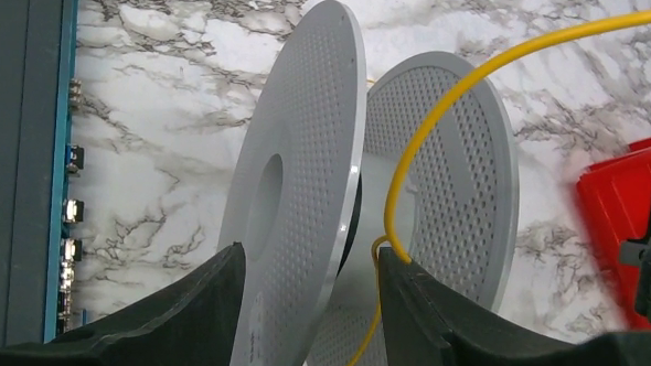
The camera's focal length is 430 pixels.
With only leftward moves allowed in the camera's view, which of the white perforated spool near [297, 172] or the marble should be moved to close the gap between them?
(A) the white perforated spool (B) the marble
A
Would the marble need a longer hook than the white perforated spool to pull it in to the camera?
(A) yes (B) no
A
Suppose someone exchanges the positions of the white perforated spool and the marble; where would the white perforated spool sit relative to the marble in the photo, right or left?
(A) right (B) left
B
